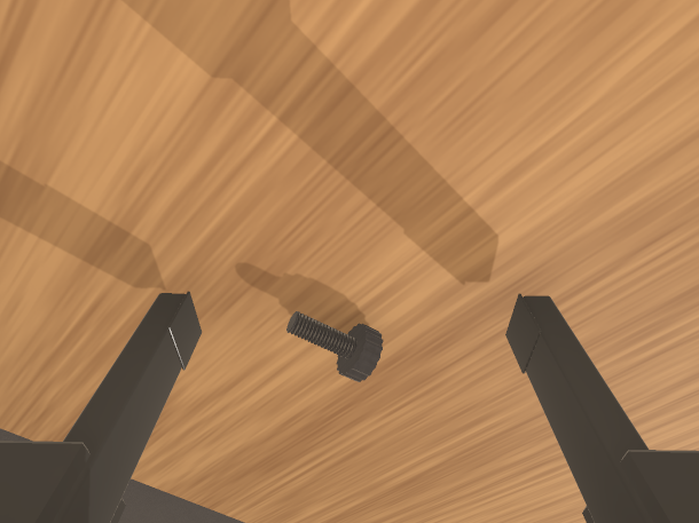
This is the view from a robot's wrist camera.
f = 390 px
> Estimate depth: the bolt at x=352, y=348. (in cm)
The bolt at x=352, y=348 has a depth from the camera of 13.3 cm.
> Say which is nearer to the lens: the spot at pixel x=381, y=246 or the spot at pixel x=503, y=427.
Comparing how far the spot at pixel x=381, y=246 and the spot at pixel x=503, y=427 are from the camera, the nearer is the spot at pixel x=381, y=246.
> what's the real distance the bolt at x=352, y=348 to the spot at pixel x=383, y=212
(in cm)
A straight line from the bolt at x=352, y=348 to the spot at pixel x=383, y=212 would be 4.8 cm long.
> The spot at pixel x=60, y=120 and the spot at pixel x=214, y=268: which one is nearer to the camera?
In this photo, of the spot at pixel x=60, y=120 and the spot at pixel x=214, y=268, the one closer to the camera is the spot at pixel x=60, y=120.
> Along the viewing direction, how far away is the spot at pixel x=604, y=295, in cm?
The spot at pixel x=604, y=295 lies at roughly 13.5 cm from the camera.
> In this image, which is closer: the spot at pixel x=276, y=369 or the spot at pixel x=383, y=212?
Of the two, the spot at pixel x=276, y=369 and the spot at pixel x=383, y=212, the one nearest the camera is the spot at pixel x=383, y=212.
